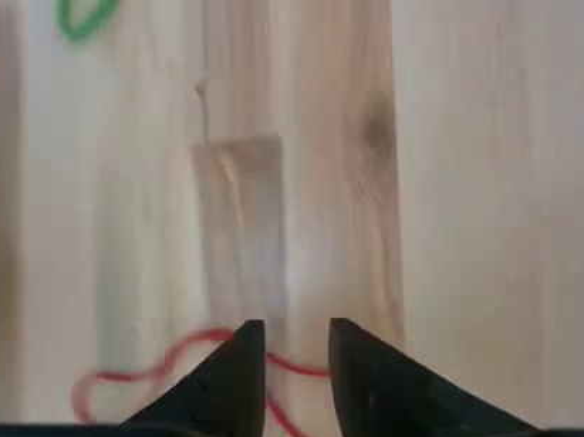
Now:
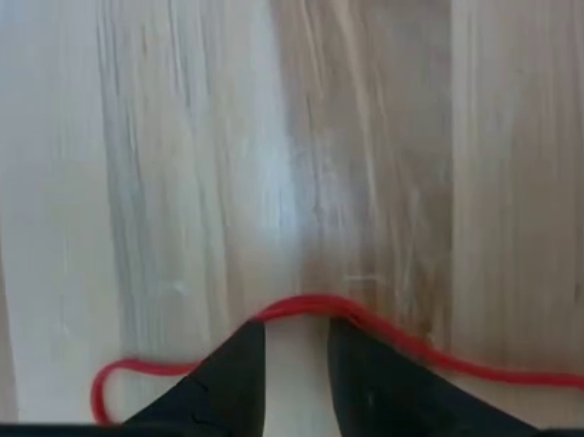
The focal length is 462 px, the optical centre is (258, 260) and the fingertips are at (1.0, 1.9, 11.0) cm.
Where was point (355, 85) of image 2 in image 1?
[237, 208]
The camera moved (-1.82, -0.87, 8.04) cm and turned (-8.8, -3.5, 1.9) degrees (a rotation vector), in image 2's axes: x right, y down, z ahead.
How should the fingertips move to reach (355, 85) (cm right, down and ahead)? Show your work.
Match in image 1: (237, 208)
Lens distortion: small
With the camera's turn undone = (237, 208) rotated by (8.8, 3.5, -1.9) degrees = (262, 135)
Disparity in x = 262 − 355 = -93 px
Pixels from centre = 262 − 258 = 4 px
Depth = (focal length × move right − pixels from centre × move ahead) ÷ disparity = (462 × (-1.82) − 4 × 8.04) ÷ (-93) = (-840.84 − 32.16) ÷ (-93) = -873 ÷ (-93) = 9.4 cm
Right of the camera = (x − centre x) × depth ÷ focal length = (355 − 258) × 9.4 ÷ 462 = 2.0 cm
Down from the camera = (y − centre y) × depth ÷ focal length = (85 − 260) × 9.4 ÷ 462 = -3.6 cm
Offset = (right, down, depth) − fingertips = (2.0, -3.6, 9.4) − (1.0, 1.9, 11.0) = (1.0, -5.5, -1.6) cm
Between the fingers? no
